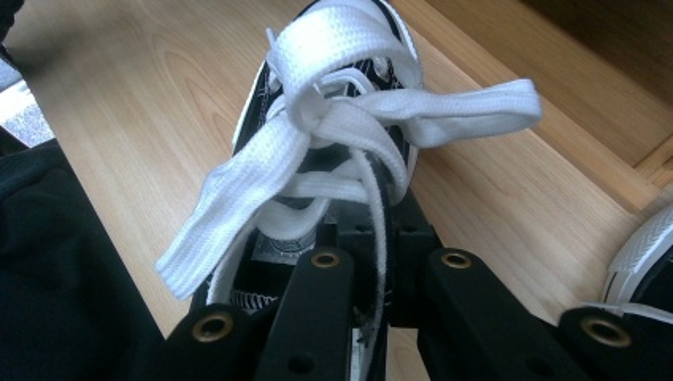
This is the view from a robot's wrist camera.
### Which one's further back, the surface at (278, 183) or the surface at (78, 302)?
the surface at (78, 302)

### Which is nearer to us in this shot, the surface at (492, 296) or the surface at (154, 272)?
the surface at (492, 296)

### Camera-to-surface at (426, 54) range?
29.1 cm

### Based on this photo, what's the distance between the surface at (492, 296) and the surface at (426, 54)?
26.9 cm

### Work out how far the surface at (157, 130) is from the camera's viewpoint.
29.8 cm

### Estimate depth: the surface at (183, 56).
32.0 cm

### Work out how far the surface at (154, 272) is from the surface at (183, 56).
19.6 cm

